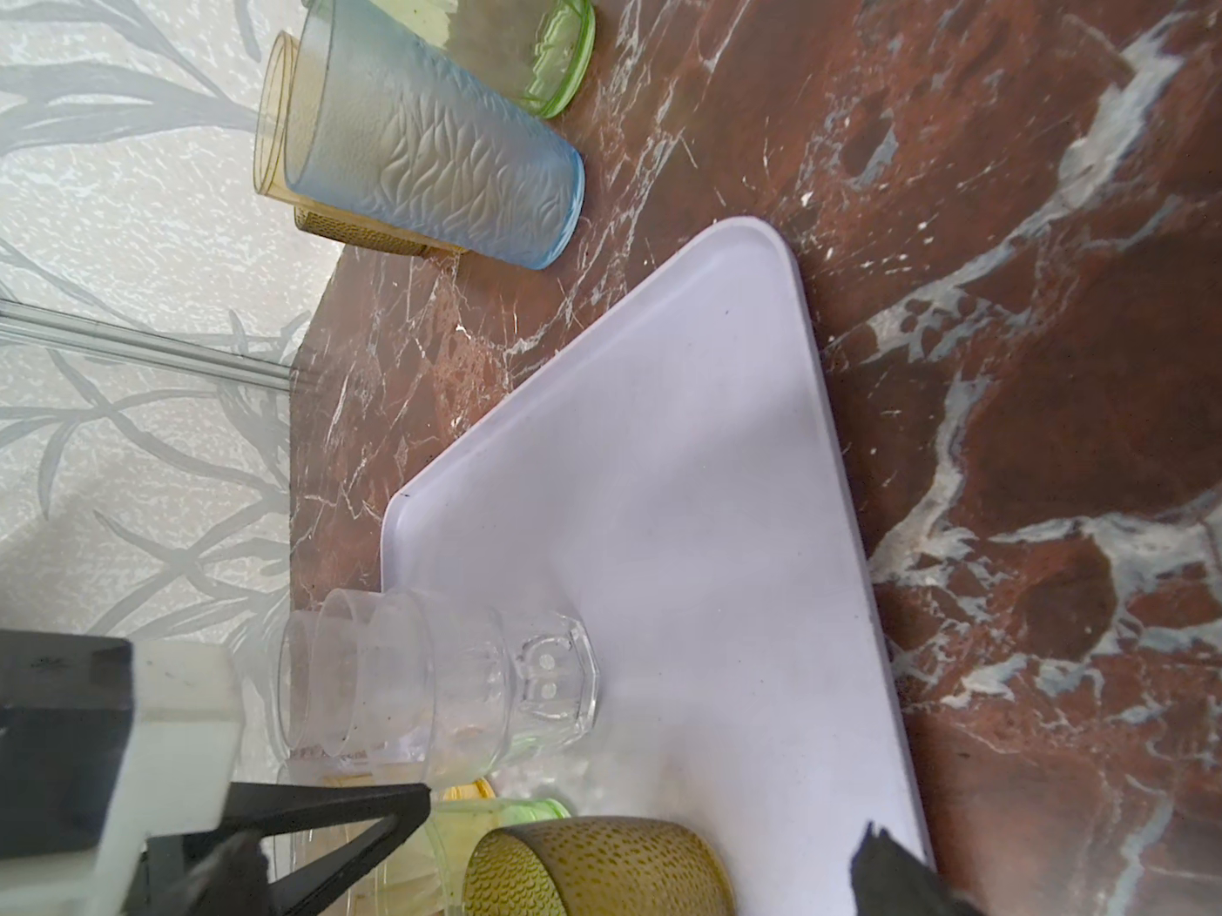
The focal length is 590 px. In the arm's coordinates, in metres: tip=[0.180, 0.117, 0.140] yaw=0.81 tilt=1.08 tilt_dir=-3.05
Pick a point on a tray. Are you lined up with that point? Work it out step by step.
Tray: at (641, 498)
Where the gripper would land, going straight down: (900, 758)
Gap right in the picture ≈ -0.108 m
Gap up in the picture ≈ 0.089 m
Picture right, in the arm's axes = (cos(yaw), sin(yaw)) = (cos(0.81), sin(0.81)) = (0.689, 0.724)
Picture up, in the arm's axes = (-sin(yaw), cos(yaw)) = (-0.724, 0.689)
Move = gap right × picture right + gap up × picture up = -0.108 × (0.689, 0.724) + 0.089 × (-0.724, 0.689) = (-0.139, -0.017) m
New position = tip + move = (0.180, 0.117) + (-0.139, -0.017) = (0.041, 0.100) m
Length of the move = √((-0.139)² + (-0.017)²) = 0.140 m
Lined up (within 0.02 m)? 0.140 ≥ 0.02, so no
